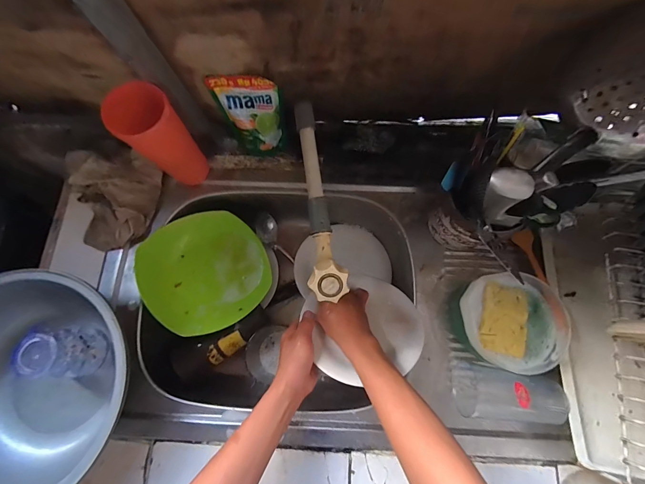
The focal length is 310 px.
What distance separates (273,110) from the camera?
0.513m

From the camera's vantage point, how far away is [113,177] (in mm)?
539

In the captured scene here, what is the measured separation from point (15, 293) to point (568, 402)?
82.6 cm

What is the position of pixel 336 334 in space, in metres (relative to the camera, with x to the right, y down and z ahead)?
(0.021, 0.137, 0.452)

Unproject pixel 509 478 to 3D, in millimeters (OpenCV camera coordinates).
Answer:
(273, 344, 445)

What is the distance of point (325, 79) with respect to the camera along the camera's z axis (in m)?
0.472

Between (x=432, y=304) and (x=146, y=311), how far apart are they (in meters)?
0.495

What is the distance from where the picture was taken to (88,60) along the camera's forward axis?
440 mm

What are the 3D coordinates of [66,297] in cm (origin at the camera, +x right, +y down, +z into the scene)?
(-42.2, 9.2, 50.4)

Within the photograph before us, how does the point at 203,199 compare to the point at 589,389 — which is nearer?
the point at 589,389

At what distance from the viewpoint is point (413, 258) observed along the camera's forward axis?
21.35 inches

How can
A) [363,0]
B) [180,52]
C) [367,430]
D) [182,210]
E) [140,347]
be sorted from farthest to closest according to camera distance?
1. [182,210]
2. [140,347]
3. [367,430]
4. [180,52]
5. [363,0]

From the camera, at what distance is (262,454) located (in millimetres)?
370

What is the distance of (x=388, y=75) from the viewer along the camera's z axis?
0.451m

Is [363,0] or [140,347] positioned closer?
[363,0]

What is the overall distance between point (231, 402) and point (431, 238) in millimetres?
458

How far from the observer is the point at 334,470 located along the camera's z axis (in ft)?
1.484

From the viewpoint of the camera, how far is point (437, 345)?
19.86 inches

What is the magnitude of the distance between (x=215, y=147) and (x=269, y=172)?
4.54 inches

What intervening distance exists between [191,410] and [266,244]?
1.013 ft

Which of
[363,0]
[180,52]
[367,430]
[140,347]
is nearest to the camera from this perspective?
[363,0]

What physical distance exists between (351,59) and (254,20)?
137mm

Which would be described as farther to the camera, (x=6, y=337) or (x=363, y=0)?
(x=6, y=337)
